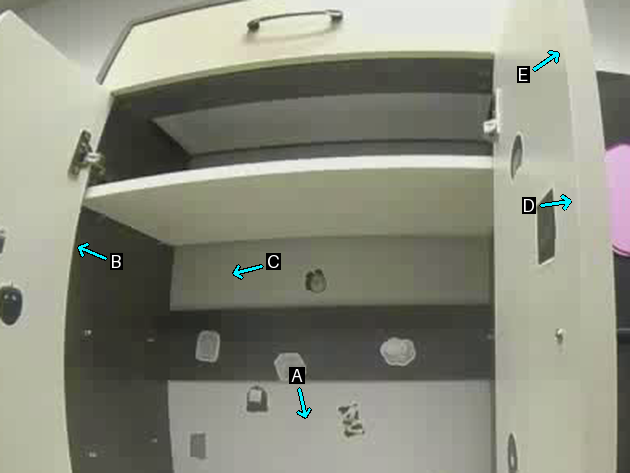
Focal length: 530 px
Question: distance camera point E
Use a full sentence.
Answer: As far as I can tell, point E is 262mm from the camera.

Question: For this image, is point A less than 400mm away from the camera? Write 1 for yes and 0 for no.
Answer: 0

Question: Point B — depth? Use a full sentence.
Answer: Point B is at a depth of 603mm.

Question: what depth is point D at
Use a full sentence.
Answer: The picture puts point D at a depth of 225mm.

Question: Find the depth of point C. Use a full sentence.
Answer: The distance from the camera to point C is 847mm.

